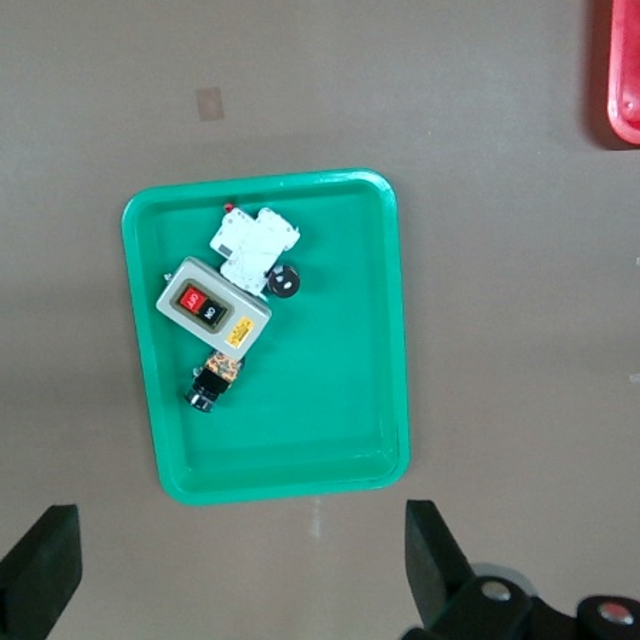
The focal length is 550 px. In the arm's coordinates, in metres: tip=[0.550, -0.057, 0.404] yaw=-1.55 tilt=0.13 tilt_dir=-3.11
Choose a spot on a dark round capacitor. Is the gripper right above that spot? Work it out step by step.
Dark round capacitor: pixel (283, 280)
Spot straight below the gripper: (268, 288)
Error right in the image ≈ 0.013 m
Error up in the image ≈ 0.008 m
Image right, in the arm's axes = (cos(yaw), sin(yaw)) = (cos(-1.55), sin(-1.55)) = (0.021, -1.000)
Image up, in the arm's axes = (-sin(yaw), cos(yaw)) = (1.000, 0.021)
Move = error right × image right + error up × image up = 0.013 × (0.021, -1.000) + 0.008 × (1.000, 0.021) = (0.008, -0.013) m
New position = tip + move = (0.550, -0.057) + (0.008, -0.013) = (0.558, -0.070) m
Distance to move = √(0.008² + (-0.013)²) = 0.015 m
Lined up (within 0.02 m)? 0.015 < 0.02, so yes
